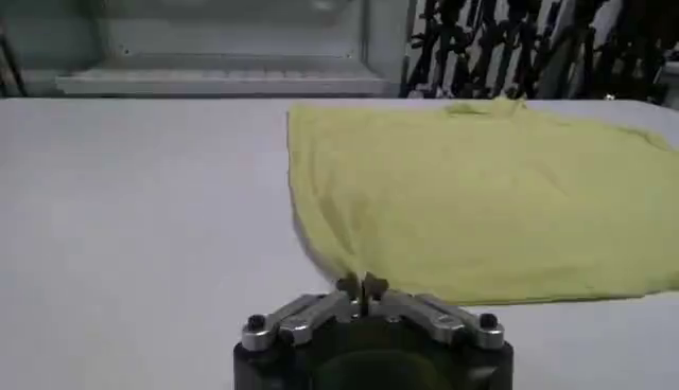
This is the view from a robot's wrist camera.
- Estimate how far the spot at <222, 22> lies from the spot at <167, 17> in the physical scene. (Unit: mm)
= 180
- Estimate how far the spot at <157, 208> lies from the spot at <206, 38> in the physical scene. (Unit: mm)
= 1103
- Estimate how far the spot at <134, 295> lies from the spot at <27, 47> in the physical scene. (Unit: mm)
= 1013
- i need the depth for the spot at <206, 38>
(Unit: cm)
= 117.1
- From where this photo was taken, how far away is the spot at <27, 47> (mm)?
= 848
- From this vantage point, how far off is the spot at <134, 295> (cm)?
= 19.4
